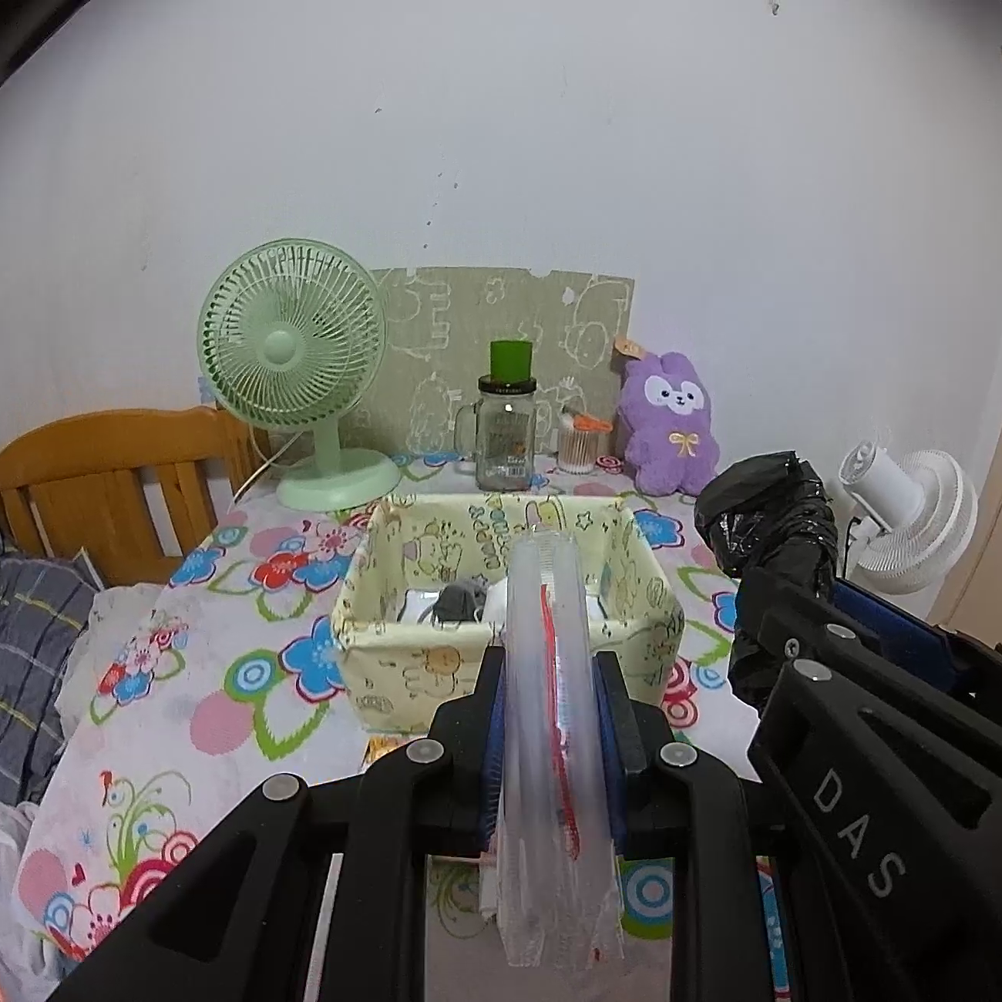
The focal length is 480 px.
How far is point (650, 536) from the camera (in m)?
0.524
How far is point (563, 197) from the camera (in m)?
0.535
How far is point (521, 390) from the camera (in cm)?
53.8
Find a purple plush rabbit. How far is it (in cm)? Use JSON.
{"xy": [668, 432], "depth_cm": 60.1}
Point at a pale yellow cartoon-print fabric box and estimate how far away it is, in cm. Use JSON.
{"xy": [418, 663], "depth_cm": 24.0}
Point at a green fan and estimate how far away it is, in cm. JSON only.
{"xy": [293, 362], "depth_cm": 40.1}
